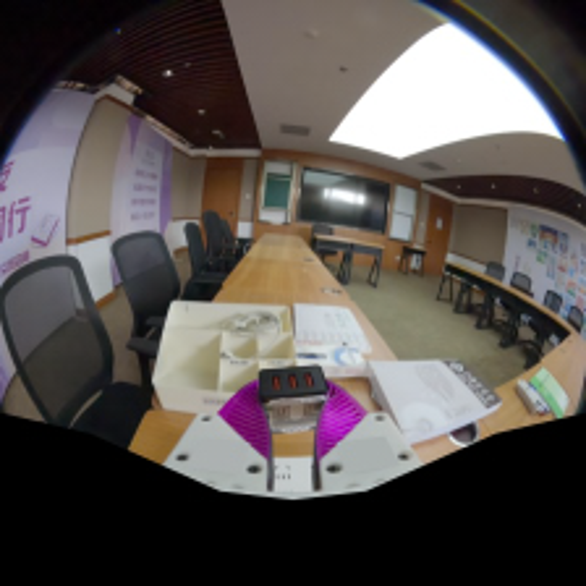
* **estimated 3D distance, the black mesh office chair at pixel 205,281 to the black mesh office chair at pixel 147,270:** 37 cm.
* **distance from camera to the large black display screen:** 497 cm.
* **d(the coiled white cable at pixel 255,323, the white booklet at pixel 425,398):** 33 cm.
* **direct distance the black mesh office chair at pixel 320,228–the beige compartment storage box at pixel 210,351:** 439 cm.
